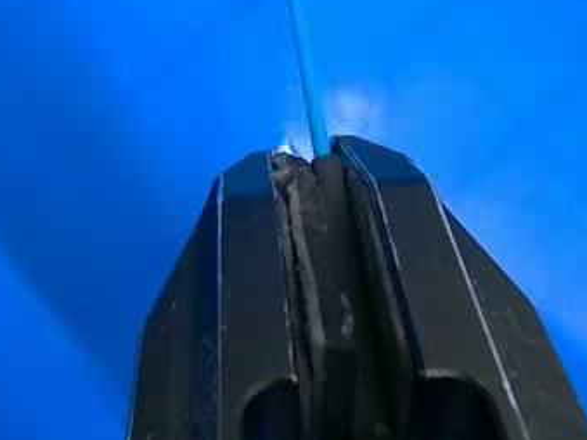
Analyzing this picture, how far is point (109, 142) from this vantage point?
0.14 meters

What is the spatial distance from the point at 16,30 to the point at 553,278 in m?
0.13

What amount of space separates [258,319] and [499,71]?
0.12m

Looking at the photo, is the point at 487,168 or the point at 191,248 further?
the point at 487,168

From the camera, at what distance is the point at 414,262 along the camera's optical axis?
65mm

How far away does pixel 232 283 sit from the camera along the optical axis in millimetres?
63

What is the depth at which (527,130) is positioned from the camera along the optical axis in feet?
0.52

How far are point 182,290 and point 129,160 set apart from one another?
0.270 feet

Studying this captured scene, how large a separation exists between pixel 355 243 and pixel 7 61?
0.10 meters

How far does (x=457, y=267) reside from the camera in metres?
0.07

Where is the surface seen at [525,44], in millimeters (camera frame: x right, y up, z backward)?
(56, 42, -161)

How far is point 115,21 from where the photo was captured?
0.15m

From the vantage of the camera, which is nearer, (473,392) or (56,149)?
(473,392)

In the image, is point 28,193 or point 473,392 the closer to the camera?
point 473,392

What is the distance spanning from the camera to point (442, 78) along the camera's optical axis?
15.7cm

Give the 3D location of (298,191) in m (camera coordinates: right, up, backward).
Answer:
(0.001, 0.003, -0.079)

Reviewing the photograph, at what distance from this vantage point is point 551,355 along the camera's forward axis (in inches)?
2.56

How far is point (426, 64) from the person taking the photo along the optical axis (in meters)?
0.16

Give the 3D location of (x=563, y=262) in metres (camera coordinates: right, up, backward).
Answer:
(0.060, -0.009, -0.157)
